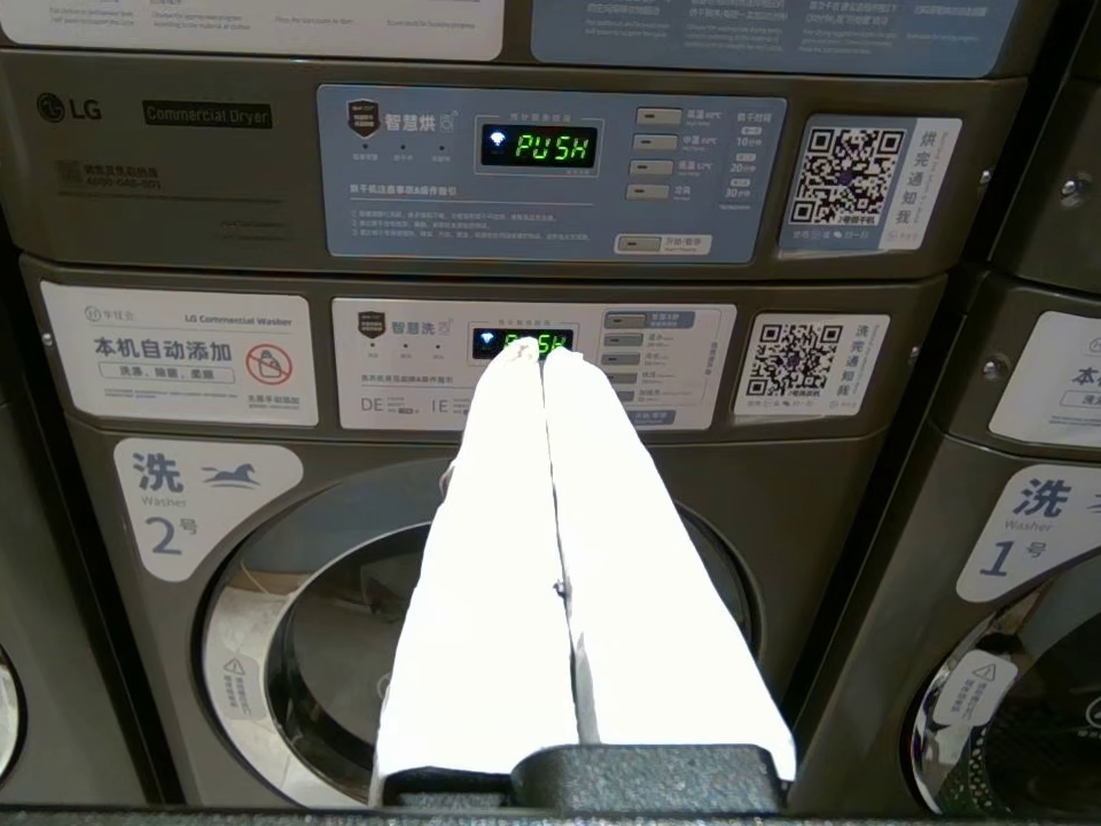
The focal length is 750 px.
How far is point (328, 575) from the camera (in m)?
0.654
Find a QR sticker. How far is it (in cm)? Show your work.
Position in the image: (810, 351)
Opposite edges: (744, 364), (873, 364)
Apparent size = 873 - 744 = 129 px
Actual size ≈ 9.8 cm
Depth = focal length * actual size / apparent size = 750 * 9.8 / 129 = 57.0 cm
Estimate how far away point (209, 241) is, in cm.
48.0
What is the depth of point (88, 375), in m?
0.536
